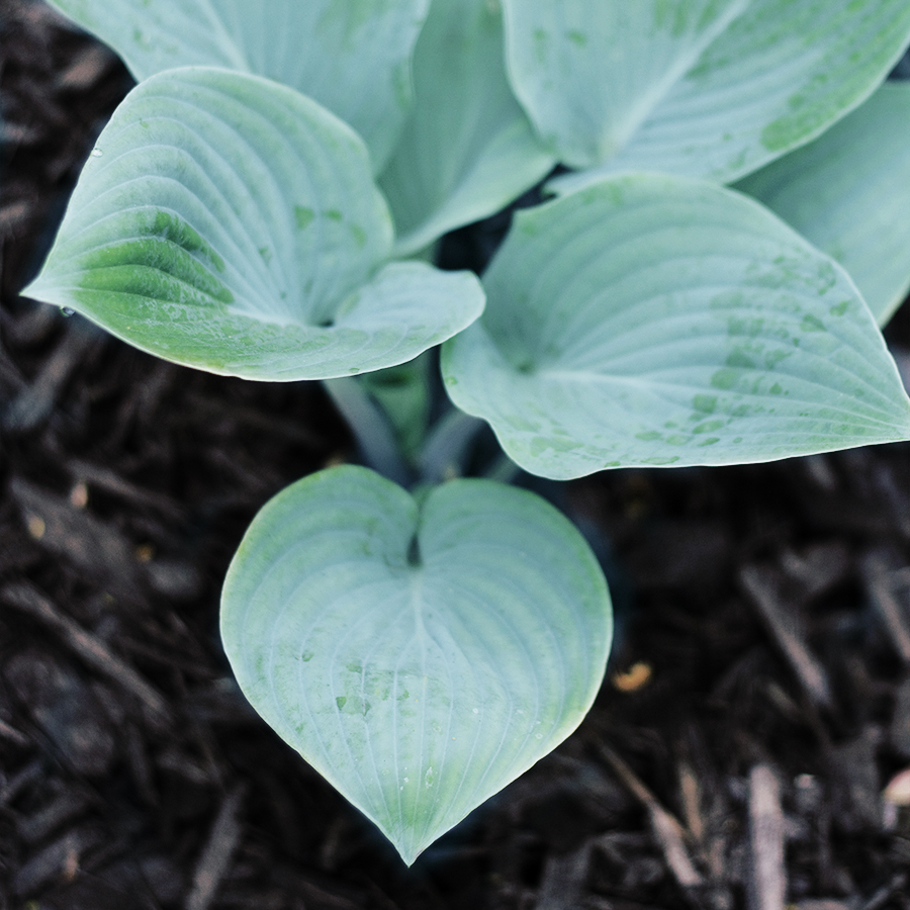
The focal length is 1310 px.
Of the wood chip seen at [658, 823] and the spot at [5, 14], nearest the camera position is the wood chip seen at [658, 823].
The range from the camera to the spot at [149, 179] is 12 inches.
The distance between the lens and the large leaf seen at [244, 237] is 13 inches.
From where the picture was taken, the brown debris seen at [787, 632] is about 17 inches away.
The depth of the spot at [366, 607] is 13 inches.
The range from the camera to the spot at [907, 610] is 17 inches.
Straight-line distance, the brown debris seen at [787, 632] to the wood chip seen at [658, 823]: 3 inches.
